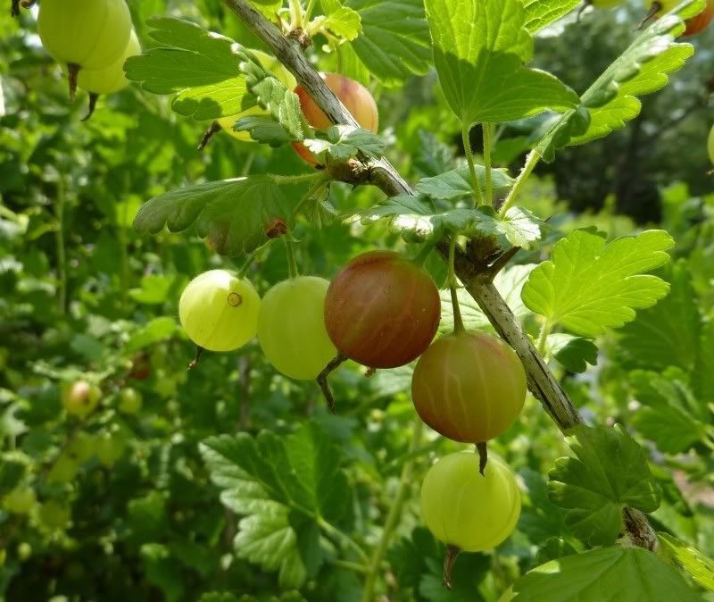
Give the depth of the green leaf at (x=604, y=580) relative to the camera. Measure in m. Approximately 0.137 m
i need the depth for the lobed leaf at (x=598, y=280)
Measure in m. Approximately 0.159 m
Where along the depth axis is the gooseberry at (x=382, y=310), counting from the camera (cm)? Approximately 13.4 cm
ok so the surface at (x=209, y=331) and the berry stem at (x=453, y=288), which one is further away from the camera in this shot The surface at (x=209, y=331)
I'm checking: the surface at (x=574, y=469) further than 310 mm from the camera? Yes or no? No
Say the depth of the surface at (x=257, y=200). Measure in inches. Approximately 6.1 in
